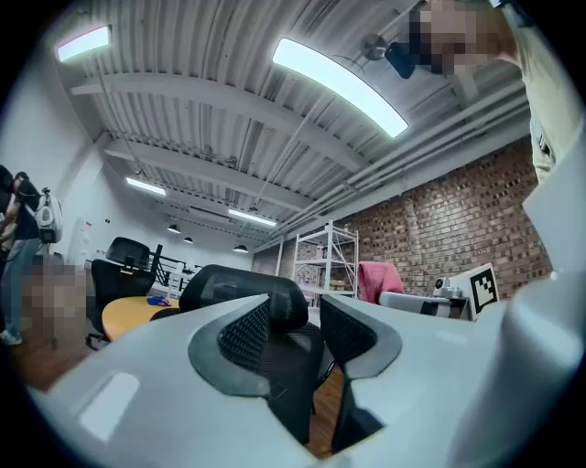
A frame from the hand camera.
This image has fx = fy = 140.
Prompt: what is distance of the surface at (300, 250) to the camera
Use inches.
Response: 147.4 inches

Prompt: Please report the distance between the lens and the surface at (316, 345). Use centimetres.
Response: 37.5 centimetres

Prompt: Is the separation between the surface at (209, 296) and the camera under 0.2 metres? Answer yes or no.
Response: No

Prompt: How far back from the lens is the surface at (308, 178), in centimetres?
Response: 259.8 centimetres

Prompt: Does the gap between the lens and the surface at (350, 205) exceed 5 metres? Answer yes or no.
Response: No

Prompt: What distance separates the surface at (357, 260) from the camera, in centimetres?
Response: 202.9 centimetres

